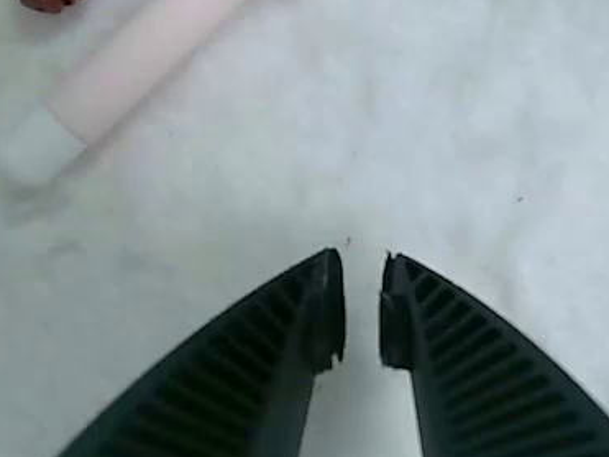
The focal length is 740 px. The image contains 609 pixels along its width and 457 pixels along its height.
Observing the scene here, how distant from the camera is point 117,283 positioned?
0.175 meters

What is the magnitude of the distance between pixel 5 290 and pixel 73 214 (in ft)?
0.074

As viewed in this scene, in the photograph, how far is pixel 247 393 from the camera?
0.105 meters

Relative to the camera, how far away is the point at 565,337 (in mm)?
161

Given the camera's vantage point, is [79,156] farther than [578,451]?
Yes

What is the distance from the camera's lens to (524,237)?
0.533 feet

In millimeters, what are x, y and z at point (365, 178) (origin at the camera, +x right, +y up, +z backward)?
(14, 11, -167)

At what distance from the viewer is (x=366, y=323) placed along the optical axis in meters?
0.168

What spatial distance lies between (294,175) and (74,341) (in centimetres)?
6.2

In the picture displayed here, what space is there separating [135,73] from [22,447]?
0.087 meters

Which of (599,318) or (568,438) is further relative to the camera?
(599,318)

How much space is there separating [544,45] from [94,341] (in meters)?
0.122

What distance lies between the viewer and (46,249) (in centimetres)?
17.7

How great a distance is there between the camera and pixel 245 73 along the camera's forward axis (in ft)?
0.560

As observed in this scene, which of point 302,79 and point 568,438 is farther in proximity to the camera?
point 302,79

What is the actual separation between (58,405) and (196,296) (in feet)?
0.127

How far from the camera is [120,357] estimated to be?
175 mm

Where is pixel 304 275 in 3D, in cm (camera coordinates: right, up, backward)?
(0.0, -0.8, -12.9)

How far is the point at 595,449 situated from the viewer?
87 mm

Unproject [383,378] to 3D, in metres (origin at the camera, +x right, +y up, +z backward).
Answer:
(0.018, -0.034, -0.167)

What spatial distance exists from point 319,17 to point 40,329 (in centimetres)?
9.5
